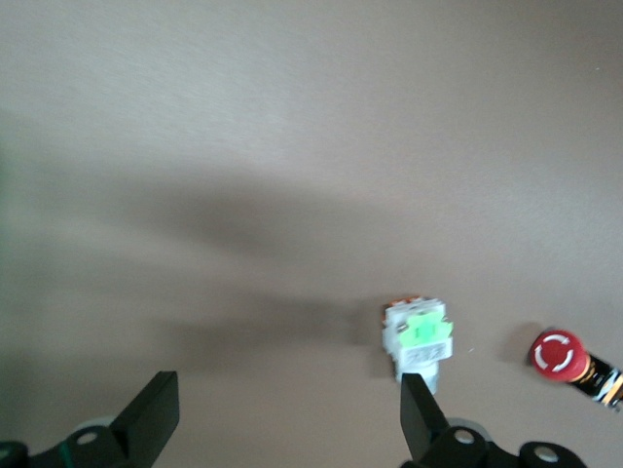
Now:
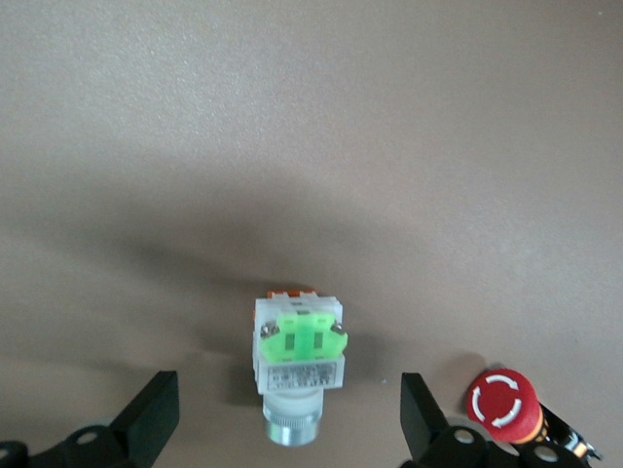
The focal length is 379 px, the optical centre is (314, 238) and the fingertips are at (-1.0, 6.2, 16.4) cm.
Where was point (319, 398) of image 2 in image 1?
[436, 366]
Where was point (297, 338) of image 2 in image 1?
[421, 330]
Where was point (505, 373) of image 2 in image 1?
[558, 333]
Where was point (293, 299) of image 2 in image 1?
[410, 305]
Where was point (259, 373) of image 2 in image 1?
[398, 353]
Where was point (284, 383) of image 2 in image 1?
[416, 359]
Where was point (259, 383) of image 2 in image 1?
[398, 360]
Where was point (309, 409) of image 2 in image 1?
[431, 373]
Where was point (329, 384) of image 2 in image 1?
[442, 356]
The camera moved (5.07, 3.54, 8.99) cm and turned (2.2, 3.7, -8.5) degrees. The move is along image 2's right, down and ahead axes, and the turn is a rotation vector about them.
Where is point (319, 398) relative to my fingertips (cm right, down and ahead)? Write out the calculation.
Match in image 1: (436, 366)
Lens distortion: small
Without the rotation = (436, 366) rotated by (-2.2, -3.7, 8.5) degrees = (390, 395)
Shift in x = 390 - 319 = 71 px
Pixels from centre = 390 - 314 = 76 px
Depth = (focal length * move right - pixels from centre * move ahead) / shift = (379 * 5.07 - 76 * 8.99) / 71 = (1921.53 - 683.24) / 71 = 1238.29 / 71 = 17.4 cm
Right of the camera = (x - centre x) * depth / focal length = (319 - 314) * 17.4 / 379 = 0.2 cm
Down from the camera = (y - centre y) * depth / focal length = (398 - 238) * 17.4 / 379 = 7.3 cm
From the fingertips = (right, down, depth) - fingertips = (0.2, 7.3, 17.4) - (-1.0, 6.2, 16.4) = (1.2, 1.1, 1.0) cm
Between the fingers? maybe
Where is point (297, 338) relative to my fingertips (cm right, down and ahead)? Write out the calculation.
Match in image 1: (421, 330)
Lens distortion: small
Without the rotation = (421, 330) rotated by (-2.2, -3.7, 8.5) degrees = (380, 357)
Shift in x = 380 - 297 = 83 px
Pixels from centre = 380 - 314 = 66 px
Depth = (focal length * move right - pixels from centre * move ahead) / shift = (379 * 5.07 - 66 * 8.99) / 83 = (1921.53 - 593.34) / 83 = 1328.19 / 83 = 16.0 cm
Right of the camera = (x - centre x) * depth / focal length = (297 - 314) * 16.0 / 379 = -0.7 cm
Down from the camera = (y - centre y) * depth / focal length = (338 - 238) * 16.0 / 379 = 4.2 cm
From the fingertips = (right, down, depth) - fingertips = (-0.7, 4.2, 16.0) - (-1.0, 6.2, 16.4) = (0.3, -2.0, -0.4) cm
Between the fingers? no
